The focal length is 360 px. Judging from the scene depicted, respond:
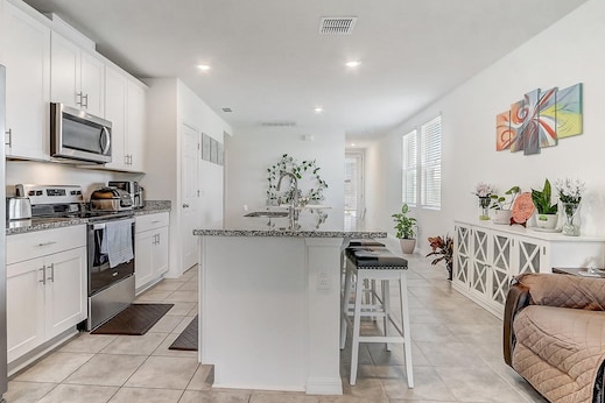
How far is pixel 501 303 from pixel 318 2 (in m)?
3.00

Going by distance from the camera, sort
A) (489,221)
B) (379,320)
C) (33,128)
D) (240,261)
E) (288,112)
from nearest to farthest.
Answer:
1. (240,261)
2. (33,128)
3. (379,320)
4. (489,221)
5. (288,112)

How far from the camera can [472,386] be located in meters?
2.23

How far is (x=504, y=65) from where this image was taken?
3.90m

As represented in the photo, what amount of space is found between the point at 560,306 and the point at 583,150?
143 cm

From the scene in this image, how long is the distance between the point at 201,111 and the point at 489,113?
13.1ft

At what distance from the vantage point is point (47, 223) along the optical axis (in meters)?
2.35

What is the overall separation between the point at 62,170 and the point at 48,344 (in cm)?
163

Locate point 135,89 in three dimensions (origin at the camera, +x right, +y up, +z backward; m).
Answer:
(-1.96, 1.32, -4.10)

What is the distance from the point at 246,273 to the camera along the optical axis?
6.85 ft

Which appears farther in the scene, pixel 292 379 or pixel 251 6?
pixel 251 6

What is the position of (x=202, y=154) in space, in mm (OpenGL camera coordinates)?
(-1608, 754, -5663)

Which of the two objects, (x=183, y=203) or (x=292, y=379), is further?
(x=183, y=203)

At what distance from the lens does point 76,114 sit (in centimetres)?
288

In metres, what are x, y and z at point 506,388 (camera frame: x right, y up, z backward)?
(1.17, -1.08, -2.21)

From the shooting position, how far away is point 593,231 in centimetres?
284

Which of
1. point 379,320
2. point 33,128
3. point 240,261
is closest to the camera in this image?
point 240,261

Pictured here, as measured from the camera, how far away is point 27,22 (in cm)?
239

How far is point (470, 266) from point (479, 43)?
2251 mm

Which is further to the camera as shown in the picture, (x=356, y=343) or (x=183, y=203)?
(x=183, y=203)

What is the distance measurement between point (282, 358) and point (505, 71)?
363 centimetres

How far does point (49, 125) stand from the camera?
8.72 ft

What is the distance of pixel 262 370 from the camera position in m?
2.10
